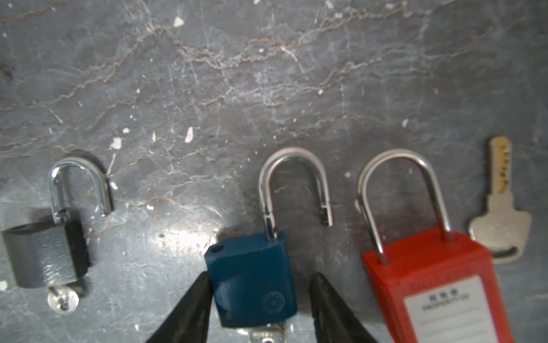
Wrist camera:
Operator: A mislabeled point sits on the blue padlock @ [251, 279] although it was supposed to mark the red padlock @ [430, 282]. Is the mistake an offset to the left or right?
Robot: left
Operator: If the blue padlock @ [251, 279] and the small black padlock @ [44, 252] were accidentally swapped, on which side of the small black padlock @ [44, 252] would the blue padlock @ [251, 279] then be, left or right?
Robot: left
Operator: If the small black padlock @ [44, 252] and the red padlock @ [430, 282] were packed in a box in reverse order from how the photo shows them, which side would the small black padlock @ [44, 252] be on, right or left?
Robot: right
